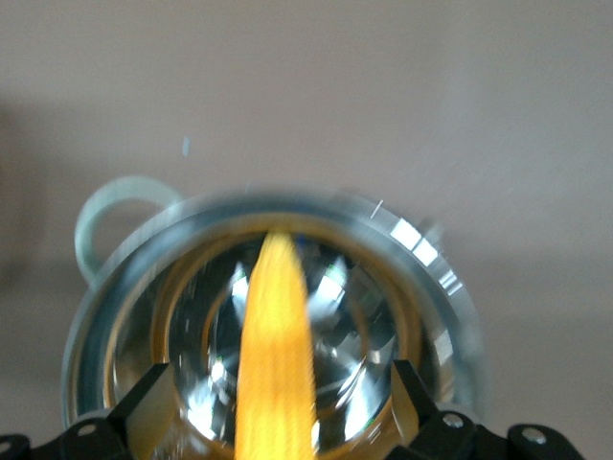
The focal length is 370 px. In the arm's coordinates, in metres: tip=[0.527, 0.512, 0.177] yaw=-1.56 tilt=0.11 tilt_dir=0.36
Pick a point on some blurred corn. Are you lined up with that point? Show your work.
Blurred corn: pixel (278, 335)
Spot straight below the gripper: (287, 354)
Error right in the image ~ -0.004 m
Error up in the image ~ 0.008 m
Image right, in the arm's axes = (cos(yaw), sin(yaw)) = (cos(-1.56), sin(-1.56)) = (0.011, -1.000)
Image up, in the arm's axes = (-sin(yaw), cos(yaw)) = (1.000, 0.011)
Move = error right * image right + error up * image up = -0.004 * (0.011, -1.000) + 0.008 * (1.000, 0.011) = (0.008, 0.004) m
Target = tip + move = (0.527, 0.512) + (0.008, 0.004) = (0.535, 0.516) m
Distance to move = sqrt(0.008**2 + 0.004**2) = 0.009 m
Lined up (within 0.02 m)? 0.009 < 0.02, so yes
